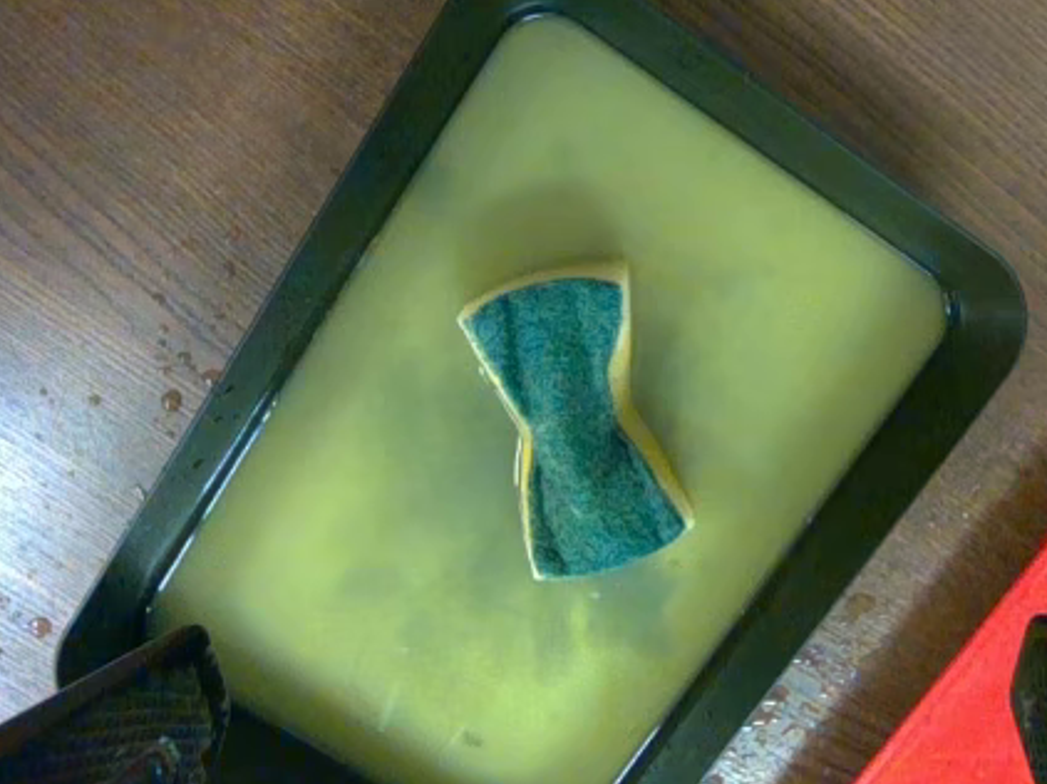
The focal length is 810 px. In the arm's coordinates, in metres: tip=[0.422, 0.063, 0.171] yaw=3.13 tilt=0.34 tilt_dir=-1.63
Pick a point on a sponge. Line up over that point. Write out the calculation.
Sponge: pixel (604, 504)
Spot straight below the gripper: (615, 433)
Error right in the picture ≈ -0.003 m
Error up in the picture ≈ -0.021 m
Picture right, in the arm's axes = (cos(yaw), sin(yaw)) = (cos(3.13), sin(3.13)) = (-1.000, 0.012)
Picture up, in the arm's axes = (-sin(yaw), cos(yaw)) = (-0.012, -1.000)
Move = error right × picture right + error up × picture up = -0.003 × (-1.000, 0.012) + (-0.021) × (-0.012, -1.000) = (0.003, 0.021) m
Goal = tip + move = (0.422, 0.063) + (0.003, 0.021) = (0.425, 0.084) m
Length of the move = √(0.003² + 0.021²) = 0.021 m
Lined up already (within 0.02 m)? 0.021 ≥ 0.02, so no
